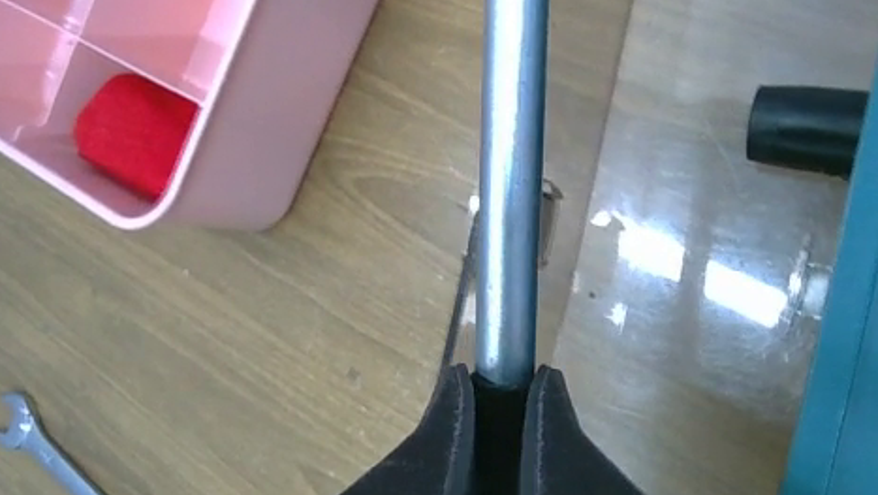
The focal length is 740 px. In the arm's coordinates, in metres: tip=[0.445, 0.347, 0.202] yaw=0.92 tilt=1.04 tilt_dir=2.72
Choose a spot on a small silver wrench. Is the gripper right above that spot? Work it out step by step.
Small silver wrench: pixel (23, 435)
Going straight down, the gripper lands at: (679, 385)
Error right in the image ~ -0.407 m
Error up in the image ~ -0.026 m
Image right, in the arm's axes = (cos(yaw), sin(yaw)) = (cos(0.92), sin(0.92)) = (0.606, 0.796)
Image up, in the arm's axes = (-sin(yaw), cos(yaw)) = (-0.796, 0.606)
Move = error right * image right + error up * image up = -0.407 * (0.606, 0.796) + (-0.026) * (-0.796, 0.606) = (-0.226, -0.340) m
Goal = tip + move = (0.445, 0.347) + (-0.226, -0.340) = (0.219, 0.007) m
Length of the move = sqrt((-0.226)**2 + (-0.340)**2) = 0.408 m
Lined up (within 0.02 m)? 0.408 >= 0.02, so no
